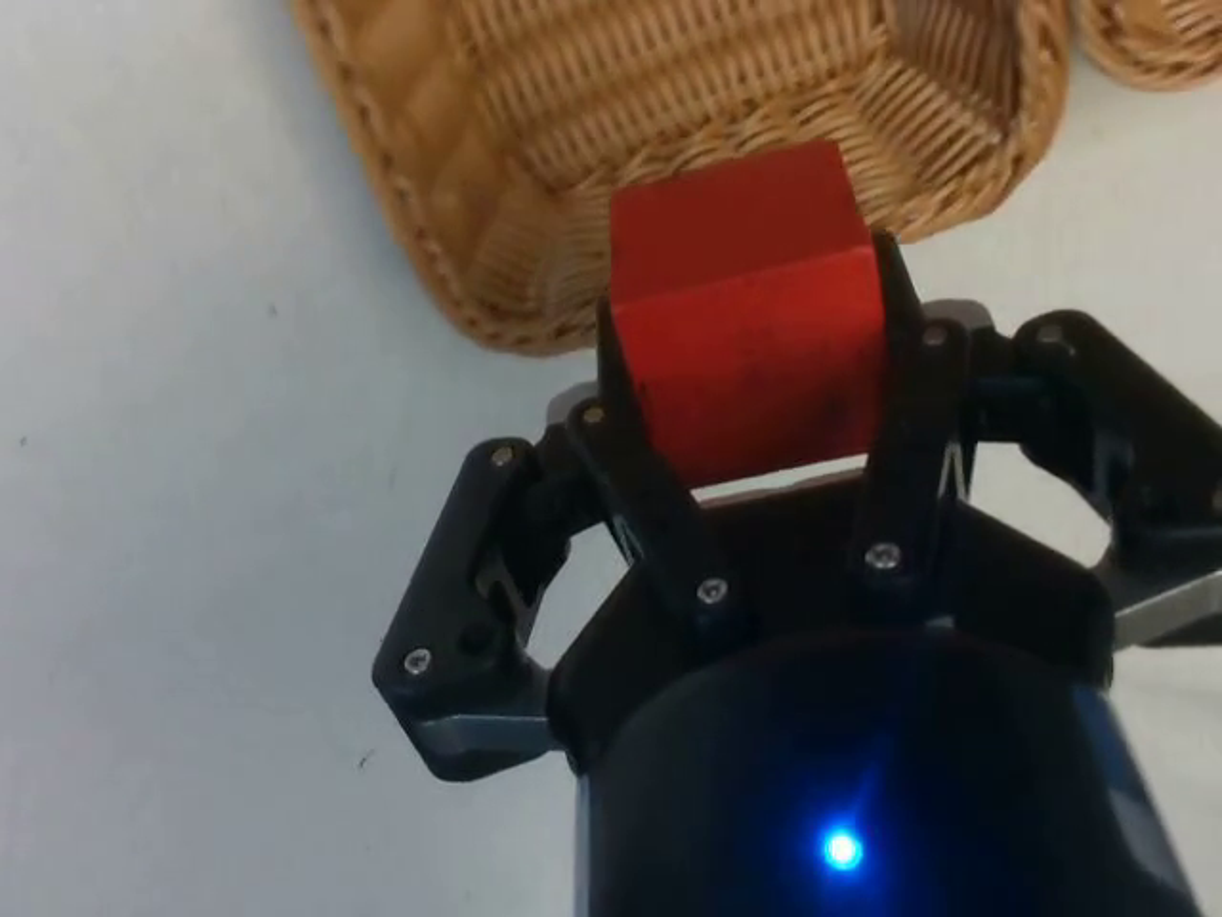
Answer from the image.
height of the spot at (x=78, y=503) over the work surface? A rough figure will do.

It's 0 in up.

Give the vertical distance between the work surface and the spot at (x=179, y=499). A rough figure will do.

Its height is 0 in.

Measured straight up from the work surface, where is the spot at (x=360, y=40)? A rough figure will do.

Its height is 2 in.

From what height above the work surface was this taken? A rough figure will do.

It's 15 in up.

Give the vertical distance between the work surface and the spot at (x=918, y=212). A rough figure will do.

It's 2 in up.

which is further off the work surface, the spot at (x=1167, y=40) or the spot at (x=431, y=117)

The spot at (x=1167, y=40) is higher.

